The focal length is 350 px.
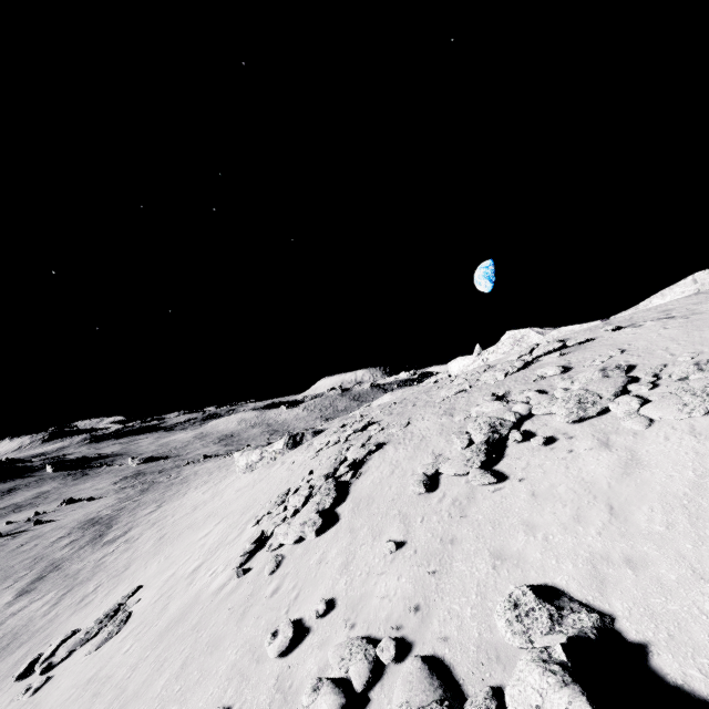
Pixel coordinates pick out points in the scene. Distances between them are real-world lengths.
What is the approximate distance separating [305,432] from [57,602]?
21.2 m

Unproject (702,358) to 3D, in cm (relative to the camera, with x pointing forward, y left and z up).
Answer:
(1180, -1160, -13)

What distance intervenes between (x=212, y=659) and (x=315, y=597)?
3520 millimetres

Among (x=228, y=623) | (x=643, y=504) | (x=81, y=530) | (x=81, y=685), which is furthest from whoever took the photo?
(x=81, y=530)

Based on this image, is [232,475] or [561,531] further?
[232,475]

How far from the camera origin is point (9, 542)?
4006 centimetres

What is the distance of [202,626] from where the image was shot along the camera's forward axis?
1252 centimetres

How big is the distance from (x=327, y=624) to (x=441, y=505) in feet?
15.6

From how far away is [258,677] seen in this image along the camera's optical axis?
9.13m

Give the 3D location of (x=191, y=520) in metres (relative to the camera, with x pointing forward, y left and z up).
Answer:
(28.91, 13.32, -13.50)

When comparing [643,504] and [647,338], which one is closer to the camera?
[643,504]

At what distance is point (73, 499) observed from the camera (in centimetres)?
6075

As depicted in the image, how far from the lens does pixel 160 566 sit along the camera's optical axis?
70.1 ft

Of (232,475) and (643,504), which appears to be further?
(232,475)

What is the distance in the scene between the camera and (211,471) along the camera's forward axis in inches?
2183

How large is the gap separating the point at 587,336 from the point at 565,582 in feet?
53.7

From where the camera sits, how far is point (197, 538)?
22.5m

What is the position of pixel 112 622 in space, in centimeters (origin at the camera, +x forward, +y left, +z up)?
(1698, 1160, -1282)

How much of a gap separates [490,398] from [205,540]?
60.8ft

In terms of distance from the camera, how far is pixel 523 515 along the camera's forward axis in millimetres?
9688

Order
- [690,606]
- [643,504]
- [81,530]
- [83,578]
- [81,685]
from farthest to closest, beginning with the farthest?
[81,530]
[83,578]
[81,685]
[643,504]
[690,606]

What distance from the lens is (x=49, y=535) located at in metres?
39.6

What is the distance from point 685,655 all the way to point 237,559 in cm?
1475
